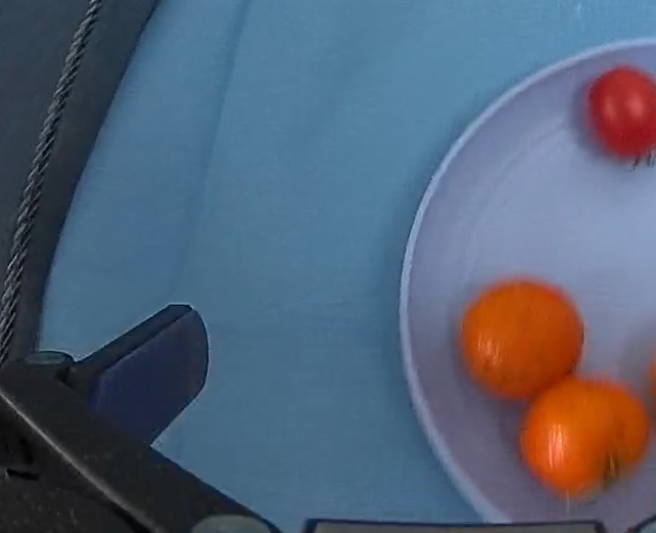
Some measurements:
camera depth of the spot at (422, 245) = 24.6 cm.
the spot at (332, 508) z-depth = 24.3 cm.
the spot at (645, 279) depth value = 24.2 cm.
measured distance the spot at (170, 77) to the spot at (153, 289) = 9.0 cm.
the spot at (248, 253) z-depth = 27.8 cm.
